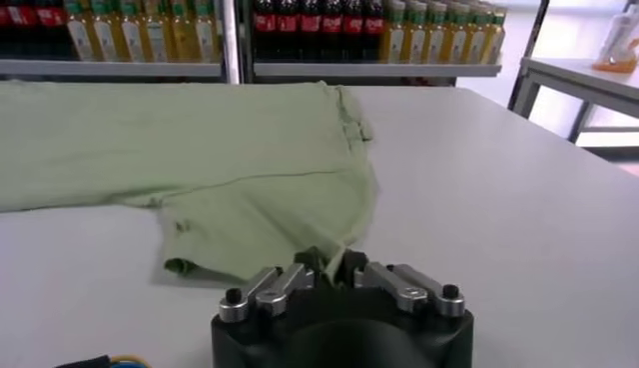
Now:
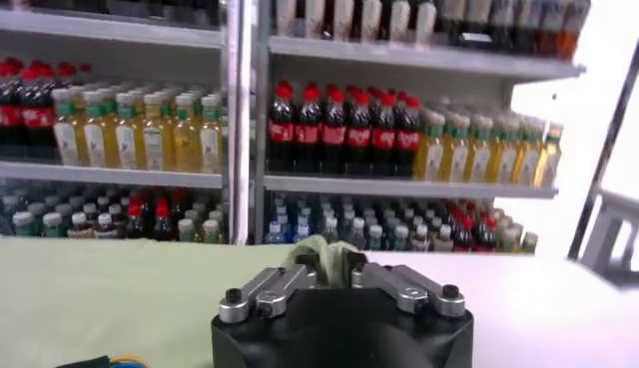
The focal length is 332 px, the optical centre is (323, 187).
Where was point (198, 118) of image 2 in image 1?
[192, 13]
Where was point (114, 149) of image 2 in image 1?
[123, 44]
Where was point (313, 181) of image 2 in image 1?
[295, 66]
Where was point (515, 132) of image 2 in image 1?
[466, 15]
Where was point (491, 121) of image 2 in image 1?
[445, 6]
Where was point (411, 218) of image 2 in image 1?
hidden
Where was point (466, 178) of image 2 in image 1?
[424, 59]
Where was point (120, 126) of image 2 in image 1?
[125, 23]
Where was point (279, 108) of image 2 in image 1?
[261, 1]
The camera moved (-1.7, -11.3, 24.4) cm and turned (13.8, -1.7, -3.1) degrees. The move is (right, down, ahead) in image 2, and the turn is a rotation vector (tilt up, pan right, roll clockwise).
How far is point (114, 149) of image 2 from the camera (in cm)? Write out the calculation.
In image 1: (123, 44)
Lens distortion: small
Without the rotation = (123, 44) rotated by (-13.8, 1.7, 3.1) degrees = (155, 124)
Disparity in x = 155 - 114 = 41 px
Pixels from centre = 155 - 323 = -168 px
Depth = (focal length · move right - pixels from centre · move ahead) / disparity = (332 · (-1.7) - (-168) · 24.4) / 41 = (-564.4 - (-4099.2)) / 41 = 3534.8 / 41 = 86.2 cm
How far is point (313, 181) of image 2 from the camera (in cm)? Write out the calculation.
In image 1: (295, 66)
Lens distortion: small
Without the rotation = (295, 66) rotated by (-13.8, 1.7, 3.1) degrees = (310, 150)
Disparity in y = 150 - 181 = -31 px
Pixels from centre = 150 - 187 = -37 px
Depth = (focal length · move down - pixels from centre · move ahead) / disparity = (332 · (-11.3) - (-37) · 24.4) / (-31) = (-3751.6 - (-902.8)) / (-31) = -2848.8 / (-31) = 91.9 cm
